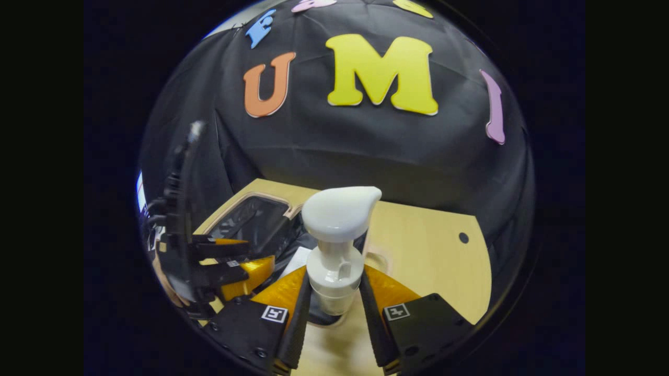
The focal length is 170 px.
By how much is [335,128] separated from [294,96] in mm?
207

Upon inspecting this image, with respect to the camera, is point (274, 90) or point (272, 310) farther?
point (274, 90)

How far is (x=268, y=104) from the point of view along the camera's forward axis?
21.58 inches

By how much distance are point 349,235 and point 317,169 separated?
0.637 metres

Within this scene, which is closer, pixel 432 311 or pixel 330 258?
pixel 432 311

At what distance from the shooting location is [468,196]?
1.765ft

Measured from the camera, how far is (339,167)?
656 millimetres

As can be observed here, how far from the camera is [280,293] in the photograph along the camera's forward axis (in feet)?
0.298

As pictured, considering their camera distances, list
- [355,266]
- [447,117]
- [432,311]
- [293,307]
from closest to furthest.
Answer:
[432,311], [293,307], [355,266], [447,117]

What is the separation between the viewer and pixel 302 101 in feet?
1.656

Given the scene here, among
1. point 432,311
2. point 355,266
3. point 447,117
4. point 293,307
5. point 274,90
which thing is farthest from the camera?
point 274,90

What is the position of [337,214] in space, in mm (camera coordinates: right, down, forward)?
(3, 6, 83)

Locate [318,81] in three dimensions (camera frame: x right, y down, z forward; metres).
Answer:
(-0.043, -0.485, 0.456)

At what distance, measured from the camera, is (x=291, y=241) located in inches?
17.27

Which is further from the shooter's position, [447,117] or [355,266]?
[447,117]

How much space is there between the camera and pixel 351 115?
520 mm

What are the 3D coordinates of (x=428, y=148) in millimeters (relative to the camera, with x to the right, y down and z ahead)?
(333, -215, 490)

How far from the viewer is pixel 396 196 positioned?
0.664 metres

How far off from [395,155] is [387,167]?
2.58 inches

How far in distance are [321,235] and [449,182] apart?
0.657m

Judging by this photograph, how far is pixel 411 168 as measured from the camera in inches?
22.30

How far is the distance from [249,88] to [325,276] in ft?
2.652

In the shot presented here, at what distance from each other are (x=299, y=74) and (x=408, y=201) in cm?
70.7
